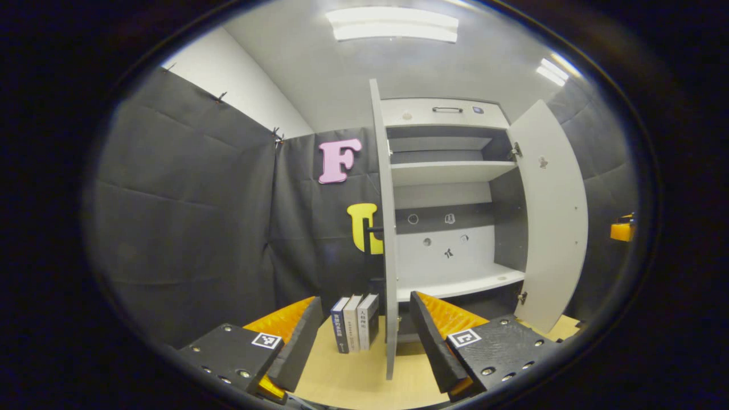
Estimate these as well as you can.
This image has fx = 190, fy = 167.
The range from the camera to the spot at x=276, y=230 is 0.850 m.
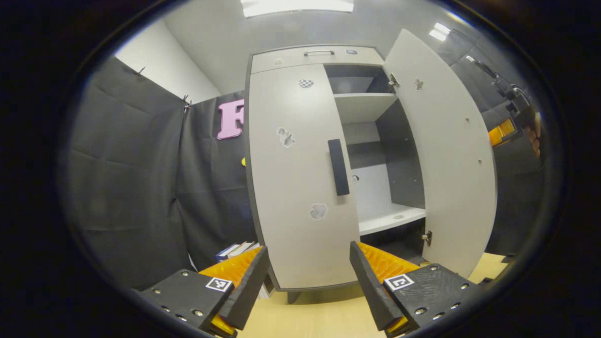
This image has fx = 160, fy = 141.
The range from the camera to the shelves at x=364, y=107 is 0.531 m.
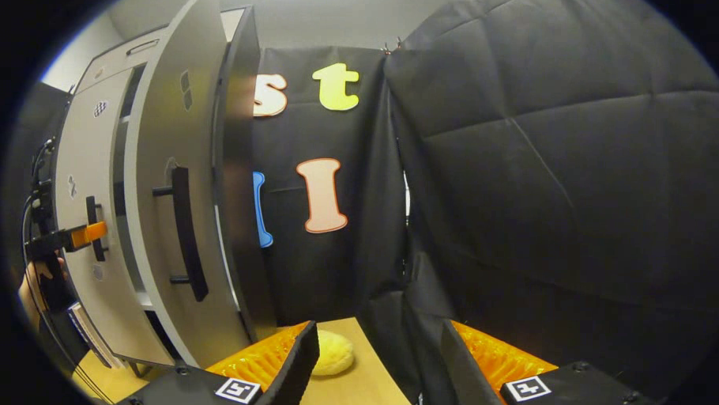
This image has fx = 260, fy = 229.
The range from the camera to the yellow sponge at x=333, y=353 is 0.559 m.
